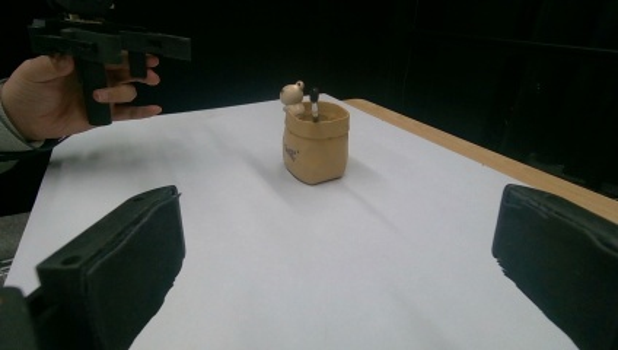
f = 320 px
### How far from the camera would you say the spot at <245, 199> is?
Looks like 33.8 cm.

### Are the camera and the spot at <261, 317> separated by more than 10 cm?
Yes

### Tell me the distance from the camera to the spot at <572, 60>.
Maybe 90.0 cm.

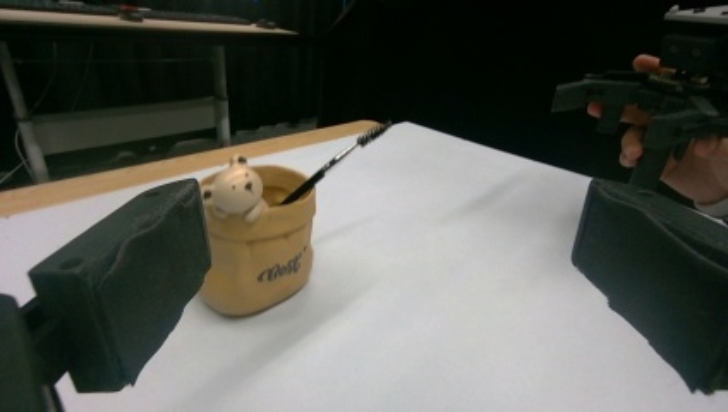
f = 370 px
### How far from the camera would you say the spot at <306, 88> is?
Looks like 271.6 cm.

### Are the camera and the spot at <200, 308> separated by more than 20 cm?
Yes

### Tell me the distance from the camera to the spot at <117, 110>.
Maybe 150.4 cm.

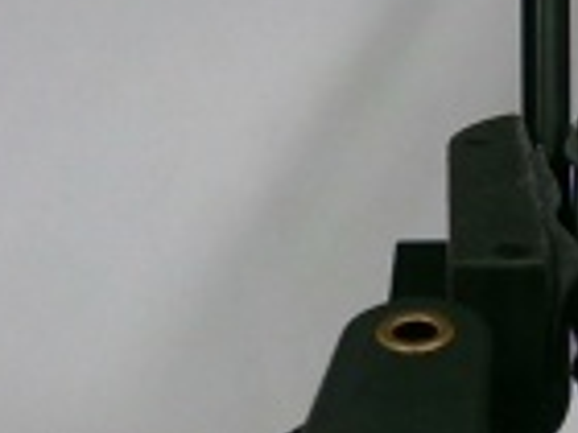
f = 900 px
### How far from the camera would you say the spot at <340, 286> is?
Looks like 25.8 cm.

### Are the camera and the spot at <14, 142> separated by more than 50 cm?
No

### Tell me the distance from the camera to the spot at <183, 72>.
Maybe 34.0 cm.

